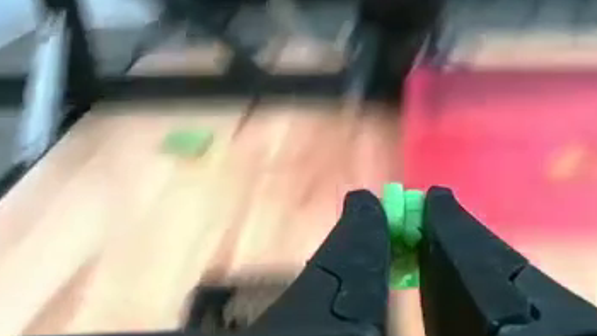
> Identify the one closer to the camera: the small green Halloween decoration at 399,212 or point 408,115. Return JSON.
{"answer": "small green Halloween decoration at 399,212"}
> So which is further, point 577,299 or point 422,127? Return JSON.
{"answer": "point 422,127"}
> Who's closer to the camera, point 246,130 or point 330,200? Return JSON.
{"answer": "point 330,200"}
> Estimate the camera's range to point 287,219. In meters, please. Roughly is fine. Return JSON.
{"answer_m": 0.47}
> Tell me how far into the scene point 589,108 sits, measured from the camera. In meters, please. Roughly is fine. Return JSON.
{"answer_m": 0.52}
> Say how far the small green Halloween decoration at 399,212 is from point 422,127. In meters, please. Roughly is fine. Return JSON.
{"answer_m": 0.48}
